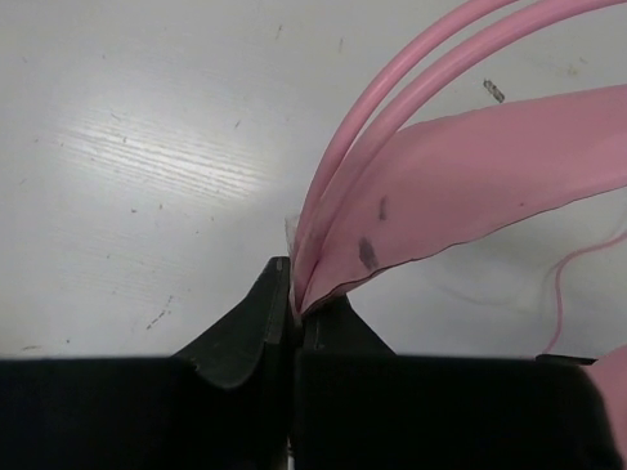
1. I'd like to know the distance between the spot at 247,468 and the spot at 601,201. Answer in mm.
610
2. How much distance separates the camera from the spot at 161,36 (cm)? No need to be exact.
49
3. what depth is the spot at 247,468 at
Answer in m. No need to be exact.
0.06
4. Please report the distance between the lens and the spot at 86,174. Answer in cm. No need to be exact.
48
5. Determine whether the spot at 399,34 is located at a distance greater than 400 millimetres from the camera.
yes
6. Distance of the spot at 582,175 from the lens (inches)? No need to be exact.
4
